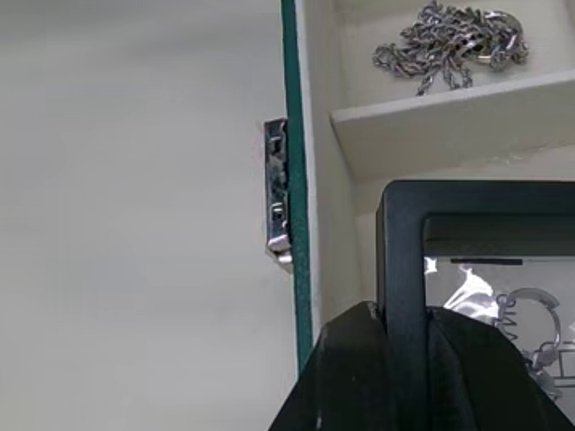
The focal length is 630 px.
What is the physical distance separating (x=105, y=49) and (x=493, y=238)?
191 mm

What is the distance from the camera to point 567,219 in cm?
10.2

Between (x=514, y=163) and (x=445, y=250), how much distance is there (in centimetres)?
7.6

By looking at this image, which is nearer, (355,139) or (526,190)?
(526,190)

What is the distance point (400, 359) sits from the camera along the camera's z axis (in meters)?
0.090

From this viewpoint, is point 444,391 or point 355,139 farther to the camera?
point 355,139

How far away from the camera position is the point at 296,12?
0.153m

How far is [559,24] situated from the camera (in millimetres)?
195

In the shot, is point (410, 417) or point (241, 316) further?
point (241, 316)

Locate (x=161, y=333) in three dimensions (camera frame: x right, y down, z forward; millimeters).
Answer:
(-38, 36, 195)

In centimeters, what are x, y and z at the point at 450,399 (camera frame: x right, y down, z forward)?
(2.0, 2.3, 7.5)

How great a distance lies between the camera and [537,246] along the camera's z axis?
110mm

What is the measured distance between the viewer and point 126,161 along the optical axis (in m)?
0.228

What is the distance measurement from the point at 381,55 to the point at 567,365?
13.4 centimetres

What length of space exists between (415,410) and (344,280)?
61 mm

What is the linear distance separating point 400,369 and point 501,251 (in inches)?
1.42

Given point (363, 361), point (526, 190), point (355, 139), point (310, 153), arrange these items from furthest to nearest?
1. point (355, 139)
2. point (310, 153)
3. point (526, 190)
4. point (363, 361)

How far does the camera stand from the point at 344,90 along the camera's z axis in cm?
19.9

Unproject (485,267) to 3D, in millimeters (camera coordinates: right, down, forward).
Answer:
(37, 10, 113)

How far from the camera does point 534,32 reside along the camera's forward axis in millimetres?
196

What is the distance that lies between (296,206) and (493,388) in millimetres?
68

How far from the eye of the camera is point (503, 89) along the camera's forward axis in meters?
0.153

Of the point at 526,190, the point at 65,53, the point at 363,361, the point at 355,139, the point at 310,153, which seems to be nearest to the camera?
the point at 363,361
